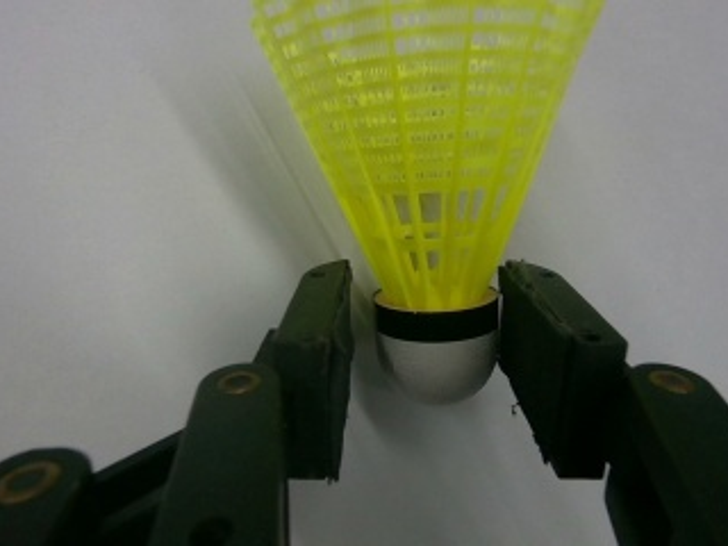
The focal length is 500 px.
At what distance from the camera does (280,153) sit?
0.388 ft

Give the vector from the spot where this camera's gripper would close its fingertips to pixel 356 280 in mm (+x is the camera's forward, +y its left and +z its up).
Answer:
(6, 16, 5)

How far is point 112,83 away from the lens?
0.112 metres

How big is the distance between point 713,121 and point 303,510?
6.44 inches

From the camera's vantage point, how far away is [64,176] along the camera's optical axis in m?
0.108

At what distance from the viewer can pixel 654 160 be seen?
0.142 m

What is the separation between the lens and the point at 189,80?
11.6cm

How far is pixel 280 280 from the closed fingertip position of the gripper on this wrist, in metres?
0.033

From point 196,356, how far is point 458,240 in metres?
0.064

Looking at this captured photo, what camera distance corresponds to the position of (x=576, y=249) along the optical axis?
133mm

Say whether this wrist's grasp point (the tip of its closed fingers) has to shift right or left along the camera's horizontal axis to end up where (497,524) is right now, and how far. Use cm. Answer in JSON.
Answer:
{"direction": "right", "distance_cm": 1.9}

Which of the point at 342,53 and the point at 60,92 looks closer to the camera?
the point at 342,53

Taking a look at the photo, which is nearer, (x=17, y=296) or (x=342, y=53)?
(x=342, y=53)

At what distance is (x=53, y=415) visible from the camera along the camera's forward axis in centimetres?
10.2

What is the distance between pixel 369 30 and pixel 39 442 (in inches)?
3.90

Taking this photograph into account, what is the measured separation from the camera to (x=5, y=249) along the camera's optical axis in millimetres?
103

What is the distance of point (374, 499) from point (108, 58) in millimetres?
116

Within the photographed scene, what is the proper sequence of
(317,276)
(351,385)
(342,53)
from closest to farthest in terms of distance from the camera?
(342,53)
(317,276)
(351,385)

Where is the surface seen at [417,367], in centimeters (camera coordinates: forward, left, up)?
(8.6, -0.9, -1.6)

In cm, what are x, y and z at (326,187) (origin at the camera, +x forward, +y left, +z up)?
(11.9, 0.9, 2.1)

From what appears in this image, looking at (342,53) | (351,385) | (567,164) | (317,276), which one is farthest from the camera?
(567,164)

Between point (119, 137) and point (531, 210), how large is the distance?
10.2 centimetres

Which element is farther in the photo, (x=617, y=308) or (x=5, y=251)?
(x=617, y=308)

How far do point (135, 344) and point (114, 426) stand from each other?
0.017 m

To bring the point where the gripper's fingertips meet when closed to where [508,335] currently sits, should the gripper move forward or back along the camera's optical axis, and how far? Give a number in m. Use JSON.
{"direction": "back", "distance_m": 0.021}

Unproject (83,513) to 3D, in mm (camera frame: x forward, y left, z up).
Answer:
(54, 30, -26)

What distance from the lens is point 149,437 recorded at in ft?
0.344
